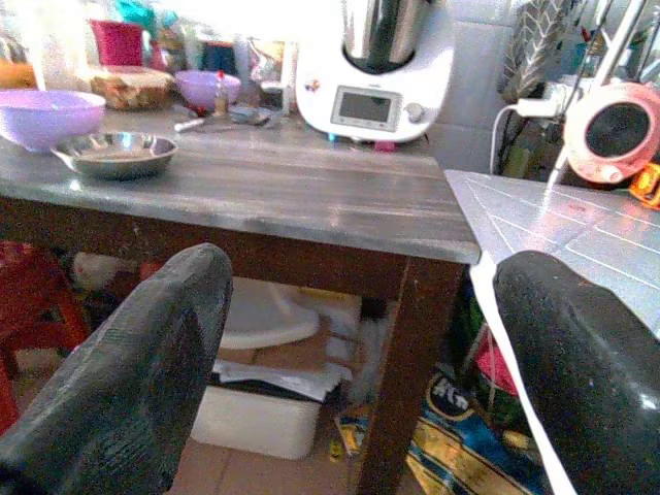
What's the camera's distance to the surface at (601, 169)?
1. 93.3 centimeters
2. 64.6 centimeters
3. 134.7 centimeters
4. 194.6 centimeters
2

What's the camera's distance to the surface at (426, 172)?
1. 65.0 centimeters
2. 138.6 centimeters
1

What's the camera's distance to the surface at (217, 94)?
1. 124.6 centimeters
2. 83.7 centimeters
2

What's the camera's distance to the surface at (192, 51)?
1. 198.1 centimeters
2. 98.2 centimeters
2

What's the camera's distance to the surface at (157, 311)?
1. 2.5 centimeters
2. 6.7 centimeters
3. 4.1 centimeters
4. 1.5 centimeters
2

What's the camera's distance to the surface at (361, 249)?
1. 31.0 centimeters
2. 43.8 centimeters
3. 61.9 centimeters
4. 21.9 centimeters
2

